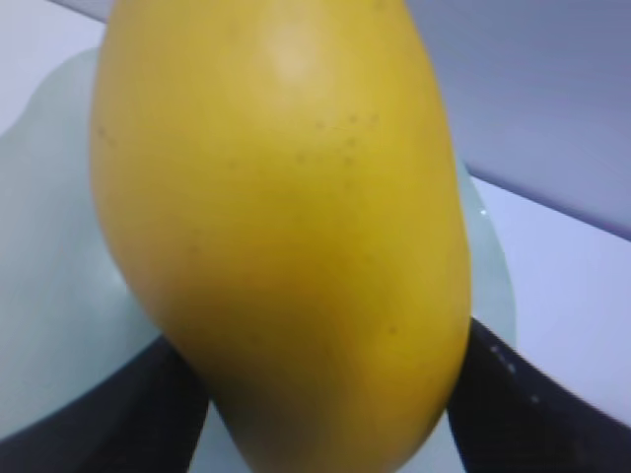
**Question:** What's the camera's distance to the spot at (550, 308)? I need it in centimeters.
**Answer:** 31.0 centimeters

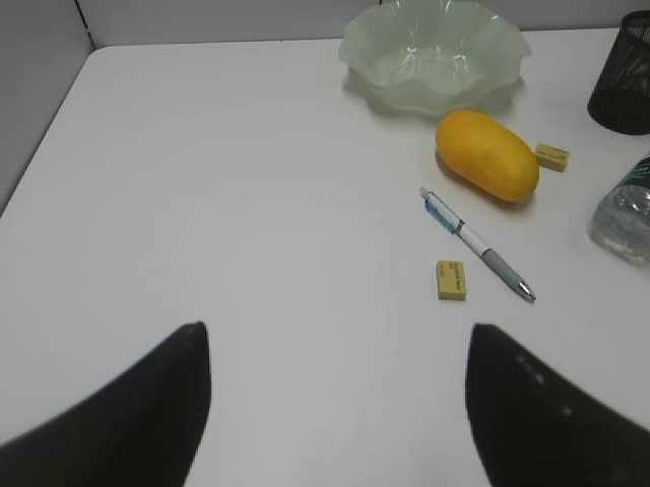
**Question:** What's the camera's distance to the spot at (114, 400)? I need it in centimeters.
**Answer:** 8.3 centimeters

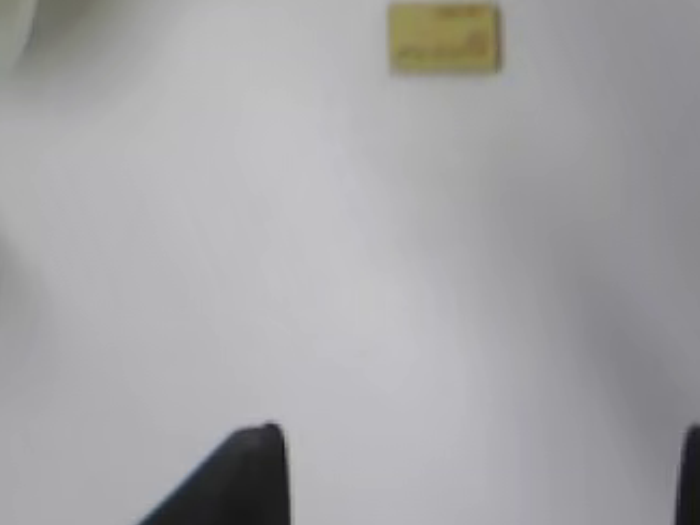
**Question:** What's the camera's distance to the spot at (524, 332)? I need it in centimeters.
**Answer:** 32.1 centimeters

